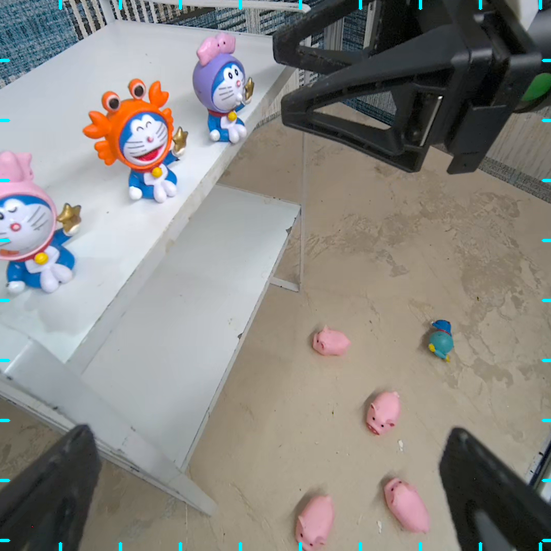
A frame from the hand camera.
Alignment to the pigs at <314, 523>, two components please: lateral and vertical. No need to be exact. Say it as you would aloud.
right: four centimetres and down: twenty-nine centimetres
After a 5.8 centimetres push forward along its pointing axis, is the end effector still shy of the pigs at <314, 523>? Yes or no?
yes
